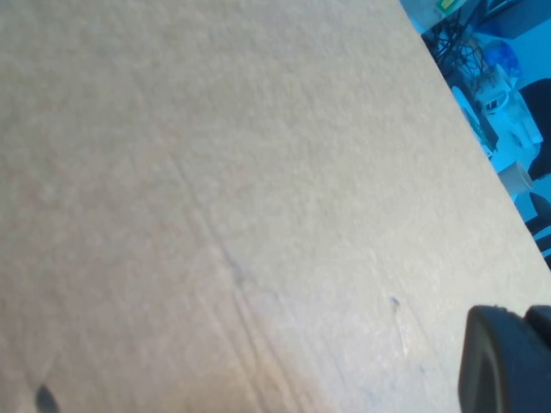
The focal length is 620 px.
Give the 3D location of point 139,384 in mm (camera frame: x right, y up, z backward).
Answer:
(-25, -33, -114)

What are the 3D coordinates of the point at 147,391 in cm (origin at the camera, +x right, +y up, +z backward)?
(-2.3, -3.4, -11.4)

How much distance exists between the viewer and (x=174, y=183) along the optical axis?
143mm

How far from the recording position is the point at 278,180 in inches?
6.99

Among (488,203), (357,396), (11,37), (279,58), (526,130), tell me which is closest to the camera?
(11,37)

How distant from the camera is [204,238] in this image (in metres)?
0.143

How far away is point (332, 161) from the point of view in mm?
207

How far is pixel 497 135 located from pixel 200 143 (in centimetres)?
191.1

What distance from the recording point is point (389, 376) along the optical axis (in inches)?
6.99

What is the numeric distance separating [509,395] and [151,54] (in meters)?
0.116

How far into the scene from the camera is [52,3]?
0.459 ft

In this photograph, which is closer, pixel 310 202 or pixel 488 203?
pixel 310 202

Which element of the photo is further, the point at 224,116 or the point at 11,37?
the point at 224,116

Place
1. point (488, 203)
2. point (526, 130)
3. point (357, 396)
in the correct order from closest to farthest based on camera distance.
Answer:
point (357, 396) → point (488, 203) → point (526, 130)

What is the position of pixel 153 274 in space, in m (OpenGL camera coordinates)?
(-0.025, -0.014, -0.127)

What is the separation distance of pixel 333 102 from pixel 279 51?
2.9 centimetres

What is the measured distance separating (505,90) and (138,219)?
207.9 centimetres

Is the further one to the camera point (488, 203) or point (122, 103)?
point (488, 203)

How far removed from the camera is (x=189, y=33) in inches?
6.93

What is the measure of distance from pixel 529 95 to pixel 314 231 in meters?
2.516

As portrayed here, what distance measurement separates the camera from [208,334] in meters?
0.132

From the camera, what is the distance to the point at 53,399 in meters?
0.101

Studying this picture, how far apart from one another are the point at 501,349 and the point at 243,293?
65mm
